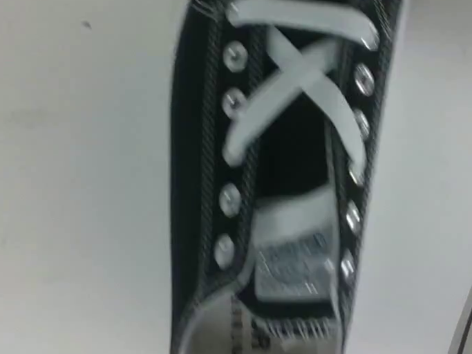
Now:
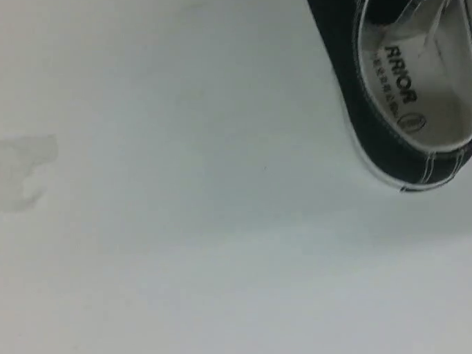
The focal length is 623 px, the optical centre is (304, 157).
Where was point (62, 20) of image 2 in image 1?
out of view
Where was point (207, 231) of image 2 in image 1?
out of view
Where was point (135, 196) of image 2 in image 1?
out of view
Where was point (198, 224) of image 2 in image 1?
out of view
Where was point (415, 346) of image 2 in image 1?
out of view
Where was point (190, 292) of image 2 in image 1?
out of view
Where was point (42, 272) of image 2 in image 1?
out of view
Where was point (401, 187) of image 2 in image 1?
out of view
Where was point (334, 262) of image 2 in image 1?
out of view
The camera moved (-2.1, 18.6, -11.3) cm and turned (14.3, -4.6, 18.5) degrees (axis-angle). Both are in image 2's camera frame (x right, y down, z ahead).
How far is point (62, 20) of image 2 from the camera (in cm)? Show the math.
Match in image 1: out of view, so can't triangulate
Depth by eye ≈ 39.6 cm
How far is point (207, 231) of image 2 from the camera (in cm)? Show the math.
Match in image 1: out of view, so can't triangulate
Depth by eye ≈ 36.7 cm
